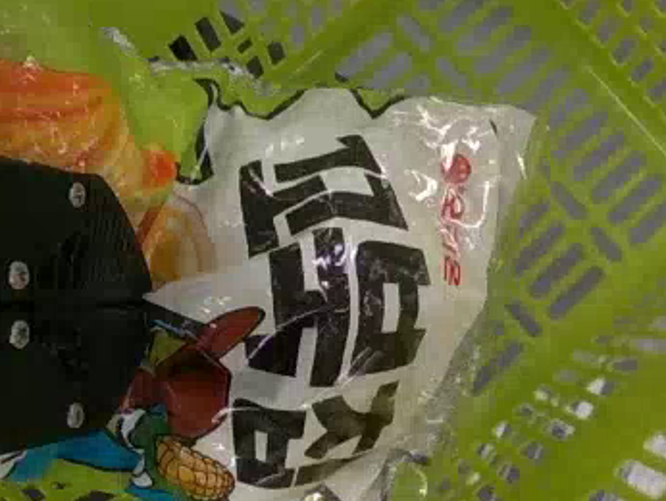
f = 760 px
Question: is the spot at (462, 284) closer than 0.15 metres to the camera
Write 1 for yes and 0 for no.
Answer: 0

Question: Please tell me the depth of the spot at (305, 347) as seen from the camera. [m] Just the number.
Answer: 0.196

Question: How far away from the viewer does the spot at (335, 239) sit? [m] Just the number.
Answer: 0.201

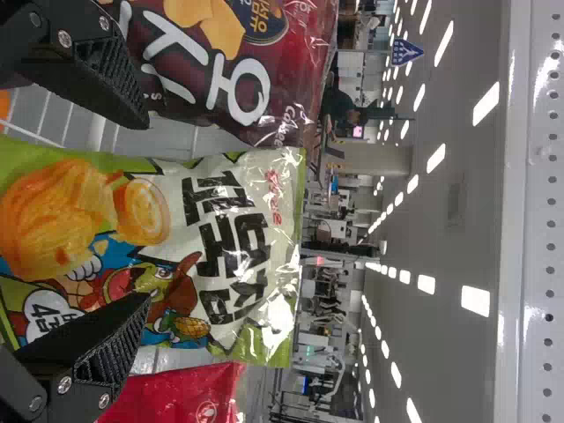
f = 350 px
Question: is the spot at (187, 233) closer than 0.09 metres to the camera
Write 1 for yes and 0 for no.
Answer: 0

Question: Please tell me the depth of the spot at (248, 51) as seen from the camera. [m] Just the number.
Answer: 0.257

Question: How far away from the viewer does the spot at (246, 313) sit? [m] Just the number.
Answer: 0.241

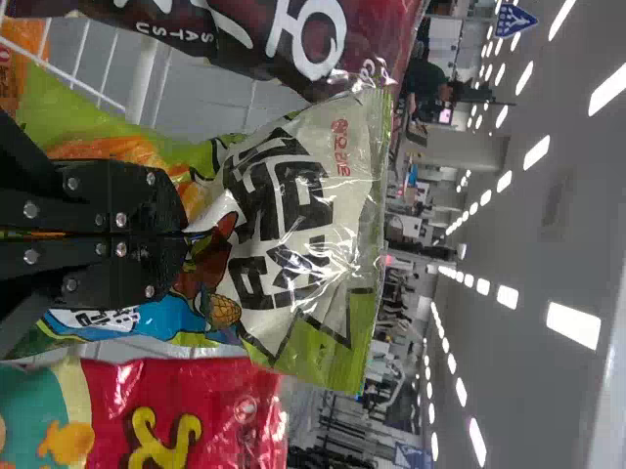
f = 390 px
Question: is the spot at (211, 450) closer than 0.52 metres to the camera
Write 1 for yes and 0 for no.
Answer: 1

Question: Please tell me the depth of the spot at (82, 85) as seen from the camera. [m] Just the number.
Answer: 0.254

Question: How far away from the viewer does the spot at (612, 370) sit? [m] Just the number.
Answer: 0.203

